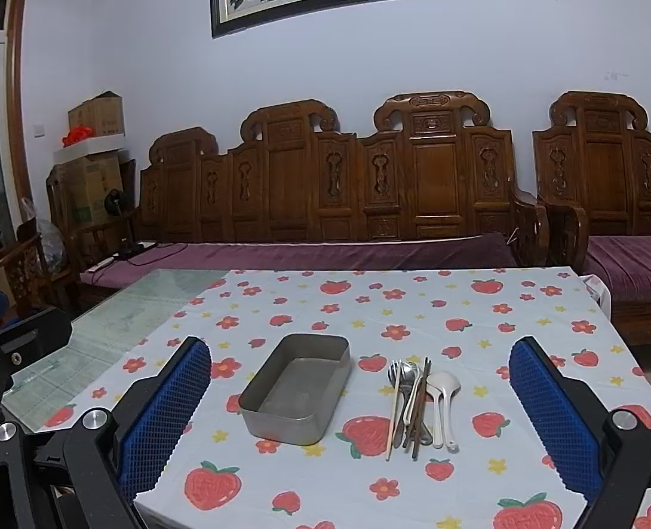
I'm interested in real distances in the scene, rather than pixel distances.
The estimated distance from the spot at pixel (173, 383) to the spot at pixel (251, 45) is 1.994 m.
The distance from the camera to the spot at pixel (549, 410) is 0.083 m.
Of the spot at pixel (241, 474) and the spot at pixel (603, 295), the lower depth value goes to the spot at pixel (241, 474).
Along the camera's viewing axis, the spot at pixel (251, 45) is 1.665 m out.
